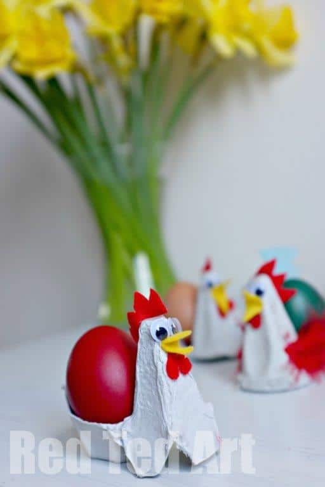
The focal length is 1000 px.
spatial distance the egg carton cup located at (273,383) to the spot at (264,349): 2.4 cm
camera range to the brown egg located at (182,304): 79.3 cm
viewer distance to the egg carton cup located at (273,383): 66.9 cm
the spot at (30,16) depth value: 82.1 cm
